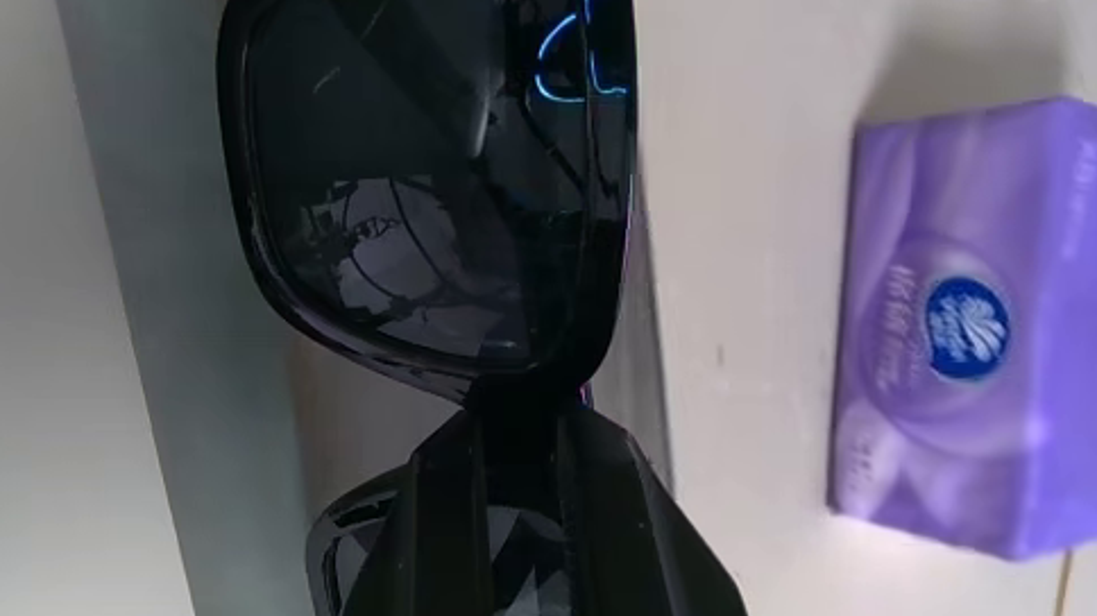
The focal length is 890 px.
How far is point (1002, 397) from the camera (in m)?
0.221
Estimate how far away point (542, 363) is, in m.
0.116
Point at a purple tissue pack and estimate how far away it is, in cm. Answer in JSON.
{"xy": [1000, 358], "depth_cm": 22.1}
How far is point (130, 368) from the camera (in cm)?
16.7
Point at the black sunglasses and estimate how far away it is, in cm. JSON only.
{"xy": [434, 118], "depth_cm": 11.2}
